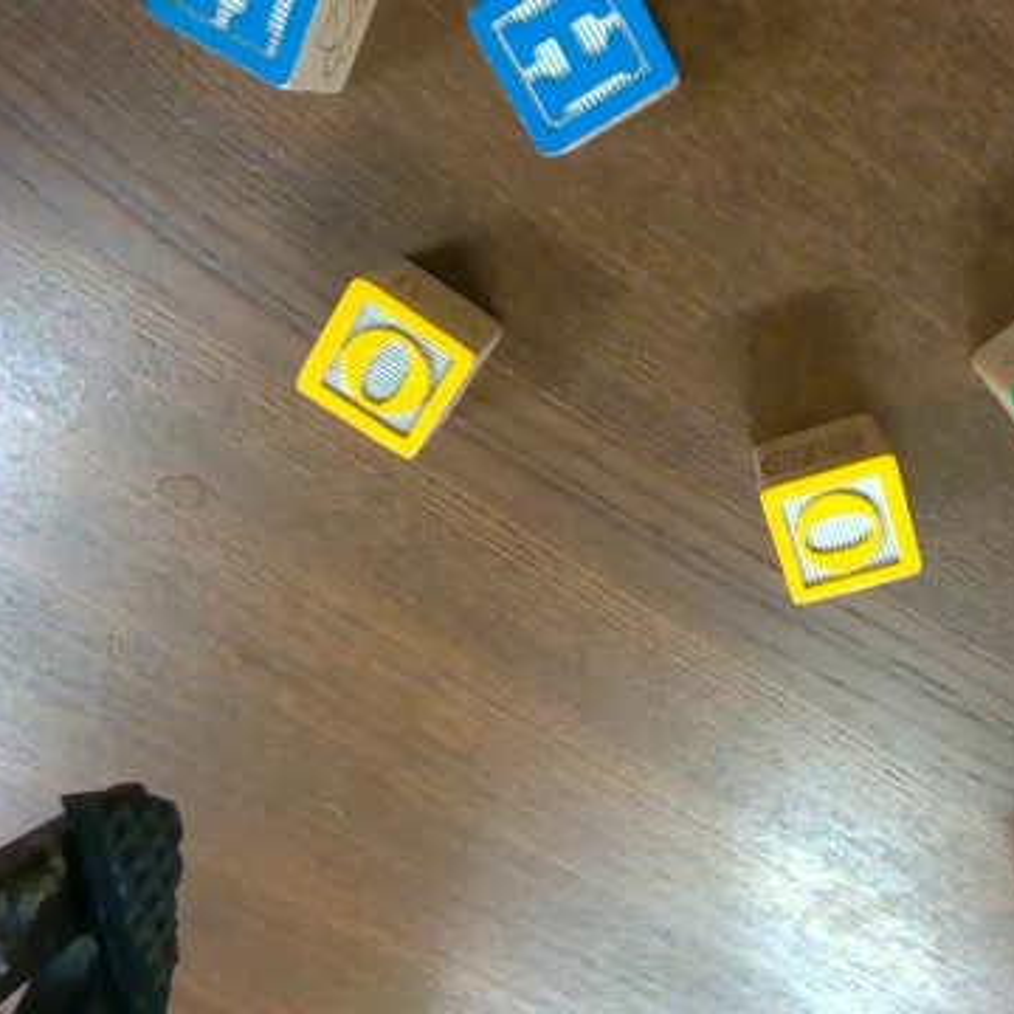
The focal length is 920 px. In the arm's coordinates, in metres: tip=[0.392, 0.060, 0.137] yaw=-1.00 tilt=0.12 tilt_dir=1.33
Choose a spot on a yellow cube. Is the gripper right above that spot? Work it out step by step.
Yellow cube: pixel (409, 339)
Spot straight below the gripper: (669, 433)
Error right in the image: about -0.055 m
Error up in the image: about 0.028 m
Image right, in the arm's axes = (cos(yaw), sin(yaw)) = (cos(-1.00), sin(-1.00)) = (0.540, -0.841)
Image up, in the arm's axes = (-sin(yaw), cos(yaw)) = (0.841, 0.540)
Move = error right * image right + error up * image up = -0.055 * (0.540, -0.841) + 0.028 * (0.841, 0.540) = (-0.006, 0.061) m
New position = tip + move = (0.392, 0.060) + (-0.006, 0.061) = (0.386, 0.121) m
Distance to move = sqrt((-0.006)^2 + 0.061^2) = 0.061 m
Lined up (within 0.02 m)? 0.061 >= 0.02, so no
